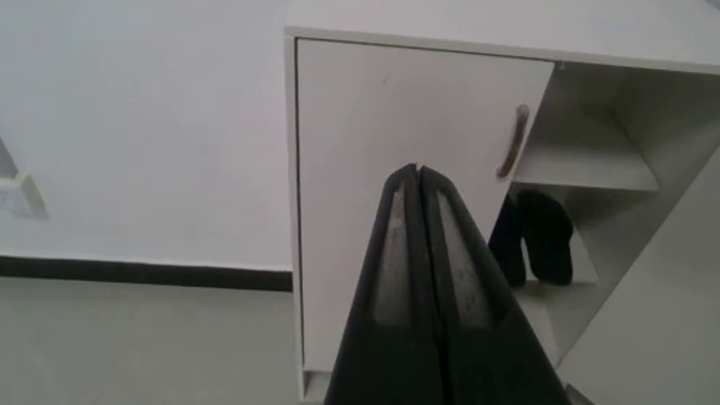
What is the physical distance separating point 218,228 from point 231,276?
0.142m

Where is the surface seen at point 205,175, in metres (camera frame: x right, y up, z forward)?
(-0.272, 0.048, 0.843)

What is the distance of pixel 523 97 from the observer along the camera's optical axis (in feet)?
1.404

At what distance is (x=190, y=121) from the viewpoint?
76.6 centimetres

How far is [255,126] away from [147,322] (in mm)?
511

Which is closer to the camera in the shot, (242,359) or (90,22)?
(90,22)

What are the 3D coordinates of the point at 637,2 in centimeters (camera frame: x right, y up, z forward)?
(31.2, 22.5, 51.5)

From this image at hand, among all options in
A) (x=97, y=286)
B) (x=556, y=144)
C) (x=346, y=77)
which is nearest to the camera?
(x=346, y=77)

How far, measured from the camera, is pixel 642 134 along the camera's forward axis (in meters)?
0.646

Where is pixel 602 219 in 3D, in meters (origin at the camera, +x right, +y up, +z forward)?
(0.389, -0.028, 0.740)

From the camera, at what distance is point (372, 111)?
16.99 inches

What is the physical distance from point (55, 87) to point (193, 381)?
567 mm

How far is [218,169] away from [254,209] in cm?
10.9

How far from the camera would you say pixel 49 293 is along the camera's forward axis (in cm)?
102.6

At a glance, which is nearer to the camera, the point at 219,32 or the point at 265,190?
the point at 219,32

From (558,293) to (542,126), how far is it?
1.191ft

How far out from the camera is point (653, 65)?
0.404 metres

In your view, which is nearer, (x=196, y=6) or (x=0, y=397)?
(x=196, y=6)

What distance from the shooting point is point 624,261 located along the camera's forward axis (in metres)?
0.662

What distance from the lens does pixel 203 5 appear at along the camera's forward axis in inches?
25.17

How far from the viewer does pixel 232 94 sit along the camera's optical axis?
727 mm

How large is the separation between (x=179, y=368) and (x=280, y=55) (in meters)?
0.634

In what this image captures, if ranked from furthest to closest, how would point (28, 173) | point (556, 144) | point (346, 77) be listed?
1. point (28, 173)
2. point (556, 144)
3. point (346, 77)
